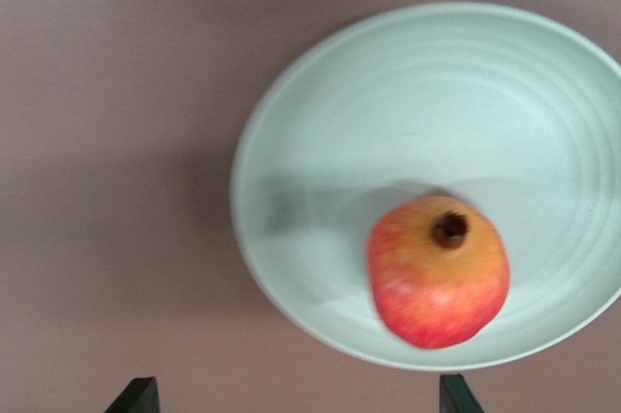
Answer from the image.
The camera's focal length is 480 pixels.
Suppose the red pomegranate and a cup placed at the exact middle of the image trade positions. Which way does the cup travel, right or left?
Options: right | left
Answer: right
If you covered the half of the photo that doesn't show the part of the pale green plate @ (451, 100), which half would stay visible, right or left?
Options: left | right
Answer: right
